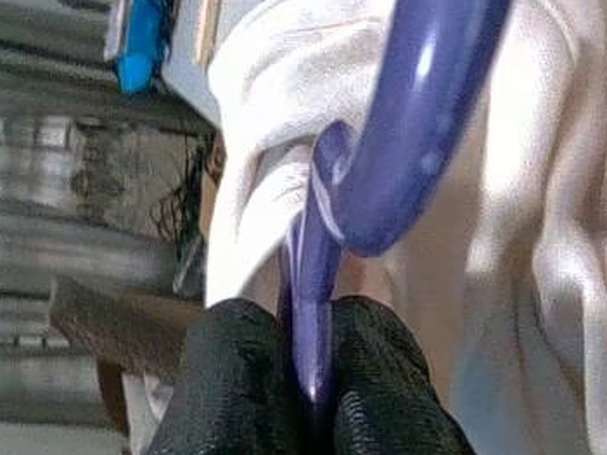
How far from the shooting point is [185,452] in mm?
62

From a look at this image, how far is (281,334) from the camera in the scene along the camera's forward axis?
80 mm

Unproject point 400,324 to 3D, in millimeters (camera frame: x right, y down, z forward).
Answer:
(11, 12, 85)

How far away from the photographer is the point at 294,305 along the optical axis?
0.081 metres

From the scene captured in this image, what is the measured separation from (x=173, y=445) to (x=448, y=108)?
1.51 inches

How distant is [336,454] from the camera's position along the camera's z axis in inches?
2.69

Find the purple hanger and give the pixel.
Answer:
(426, 59)

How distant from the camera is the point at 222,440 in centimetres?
6.1

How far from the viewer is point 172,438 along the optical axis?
65 mm

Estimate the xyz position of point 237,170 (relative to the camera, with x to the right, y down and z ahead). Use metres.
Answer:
(-0.013, -0.010, 0.131)

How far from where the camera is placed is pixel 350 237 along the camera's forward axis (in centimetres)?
6.7

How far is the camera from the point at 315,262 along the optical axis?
0.257 ft
